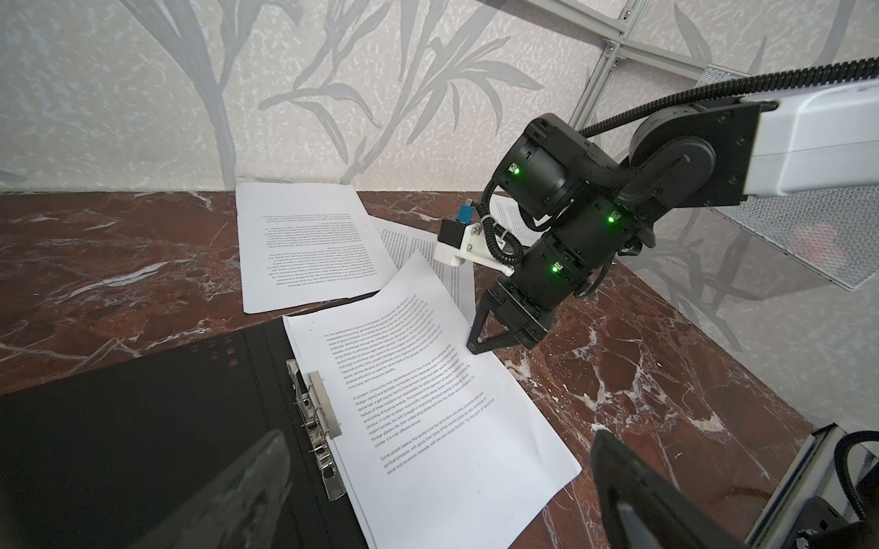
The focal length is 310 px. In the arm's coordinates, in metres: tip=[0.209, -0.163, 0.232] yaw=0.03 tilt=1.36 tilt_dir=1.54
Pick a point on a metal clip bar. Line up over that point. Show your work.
Metal clip bar: pixel (318, 413)
Spot straight below the gripper: below the image
Offset right in the image: about -0.057 m
Offset up in the image: about 0.112 m
Image right, in the arm's axes = (cos(yaw), sin(yaw)) = (cos(0.03), sin(0.03)) = (1.000, 0.030)
Image up, in the arm's axes = (-sin(yaw), cos(yaw)) = (-0.030, 1.000)
Move = offset right * image right + offset up * image up = -0.057 * (1.000, 0.030) + 0.112 * (-0.030, 1.000) = (-0.060, 0.110) m
Target = tip + move = (0.209, -0.163) + (-0.060, 0.110) = (0.149, -0.053) m
Length of the move = sqrt((-0.060)^2 + 0.110^2) = 0.125 m
Lined up before the move (within 0.02 m)? 0.125 >= 0.02, so no
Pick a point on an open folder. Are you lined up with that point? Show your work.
Open folder: pixel (142, 404)
Spot straight below the gripper: below the image
Offset right in the image: about -0.211 m
Offset up in the image: about 0.109 m
Image right, in the arm's axes = (cos(yaw), sin(yaw)) = (cos(0.03), sin(0.03)) = (1.000, 0.030)
Image up, in the arm's axes = (-sin(yaw), cos(yaw)) = (-0.030, 1.000)
Move = offset right * image right + offset up * image up = -0.211 * (1.000, 0.030) + 0.109 * (-0.030, 1.000) = (-0.214, 0.103) m
Target = tip + move = (0.209, -0.163) + (-0.214, 0.103) = (-0.005, -0.060) m
Length of the move = sqrt((-0.214)^2 + 0.103^2) = 0.237 m
Lined up (within 0.02 m)? 0.237 >= 0.02, so no
